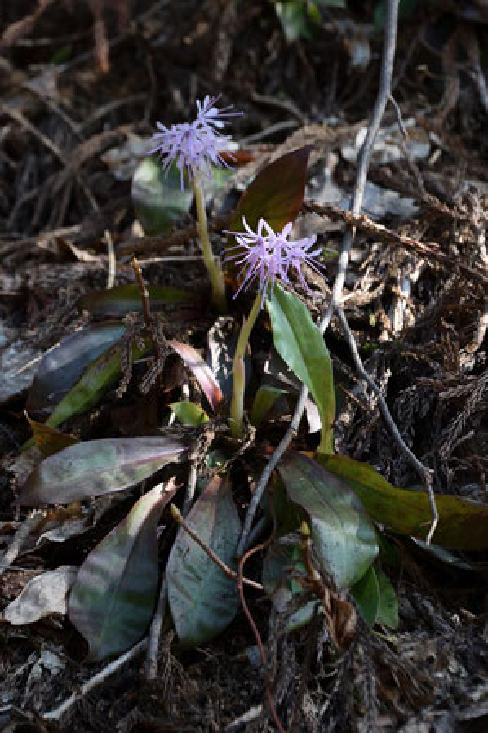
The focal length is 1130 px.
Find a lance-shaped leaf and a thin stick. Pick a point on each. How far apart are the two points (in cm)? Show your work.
Lance-shaped leaf: pixel (121, 580), depth ≈ 50.7 cm
Thin stick: pixel (392, 425), depth ≈ 53.7 cm
Offset in the image plane ≈ 14.2 cm
Depth offset = 53.7 - 50.7 = 3.0 cm
Distance = √(offset in the image plane² + depth offset²) = √(14.2² + 3.0²) = 14.5 cm
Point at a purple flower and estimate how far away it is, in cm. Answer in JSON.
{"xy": [271, 257], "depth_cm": 48.6}
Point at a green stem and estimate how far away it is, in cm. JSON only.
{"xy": [242, 369], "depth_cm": 54.5}
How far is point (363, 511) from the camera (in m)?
0.512
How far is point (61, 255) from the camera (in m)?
0.715
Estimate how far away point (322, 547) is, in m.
0.497
